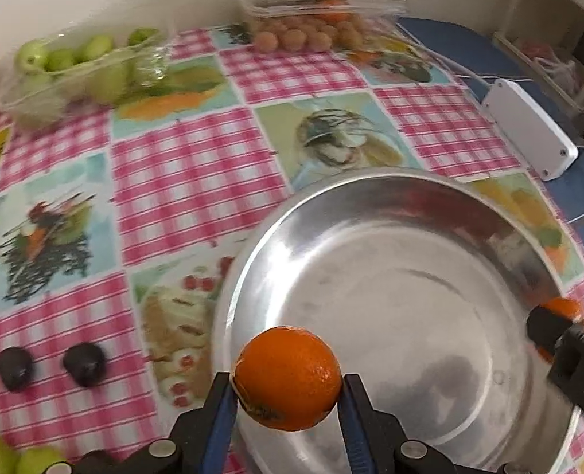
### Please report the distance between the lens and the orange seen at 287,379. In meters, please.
0.097 m.

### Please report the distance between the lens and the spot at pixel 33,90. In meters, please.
0.230 m.

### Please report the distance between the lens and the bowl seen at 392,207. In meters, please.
0.232 m.

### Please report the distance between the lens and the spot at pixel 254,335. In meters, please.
0.180 m.

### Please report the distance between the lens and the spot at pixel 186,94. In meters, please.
0.299 m.

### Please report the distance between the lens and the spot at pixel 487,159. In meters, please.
0.292 m.

